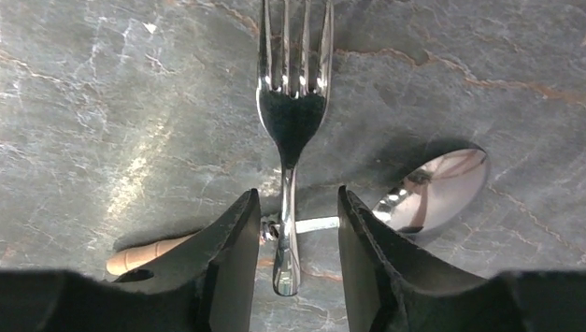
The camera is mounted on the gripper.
[request] At which pixel can you see a fork, and how far away, in cm?
[reply] (x=292, y=109), 13.1 cm
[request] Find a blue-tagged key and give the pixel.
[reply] Can't see any blue-tagged key.
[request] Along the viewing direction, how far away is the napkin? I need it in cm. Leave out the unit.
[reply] Not in the image.
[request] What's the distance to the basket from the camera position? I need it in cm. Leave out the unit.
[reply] Not in the image.
